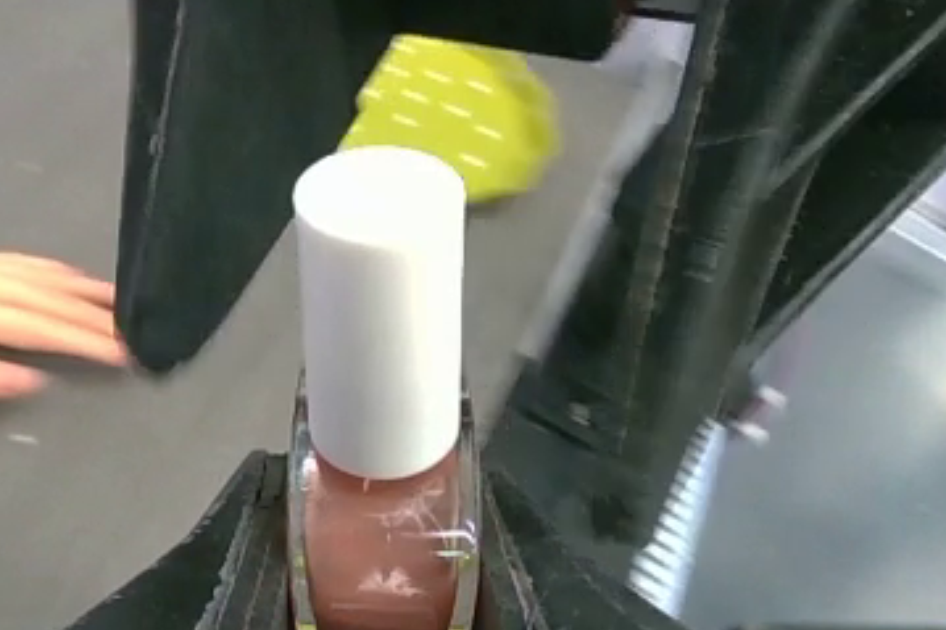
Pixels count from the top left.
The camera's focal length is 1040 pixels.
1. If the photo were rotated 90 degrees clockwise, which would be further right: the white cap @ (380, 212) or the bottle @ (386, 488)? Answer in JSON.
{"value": "the white cap"}
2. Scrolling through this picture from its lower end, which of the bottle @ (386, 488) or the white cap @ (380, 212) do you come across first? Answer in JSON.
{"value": "the bottle"}
